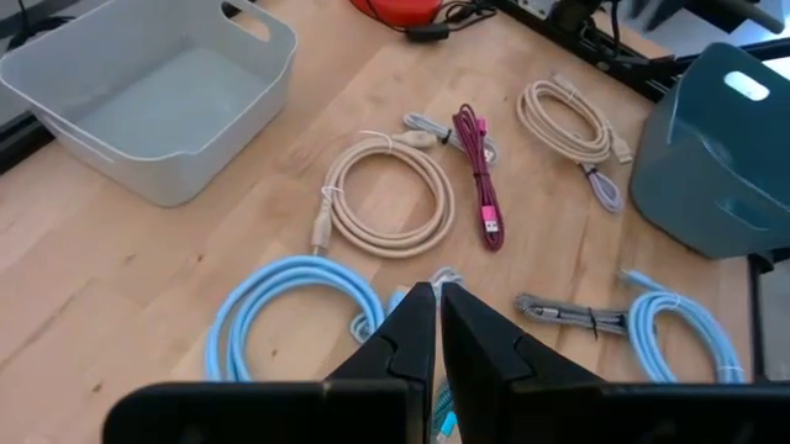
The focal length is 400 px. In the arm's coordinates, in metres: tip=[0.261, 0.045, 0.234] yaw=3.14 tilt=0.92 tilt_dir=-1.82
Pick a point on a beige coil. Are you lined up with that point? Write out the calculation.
Beige coil: at (385, 195)
Spot straight below the gripper: (318, 404)
Gap right in the picture ≈ 0.049 m
Gap up in the picture ≈ 0.202 m
Picture right, in the arm's axes = (cos(yaw), sin(yaw)) = (cos(3.14), sin(3.14)) = (-1.000, 0.002)
Picture up, in the arm's axes = (-sin(yaw), cos(yaw)) = (-0.002, -1.000)
Move = gap right × picture right + gap up × picture up = 0.049 × (-1.000, 0.002) + 0.202 × (-0.002, -1.000) = (-0.049, -0.202) m
New position = tip + move = (0.261, 0.045) + (-0.049, -0.202) = (0.212, -0.157) m
Distance to move = √((-0.049)² + (-0.202)²) = 0.208 m
Lined up (within 0.02 m)? 0.208 ≥ 0.02, so no
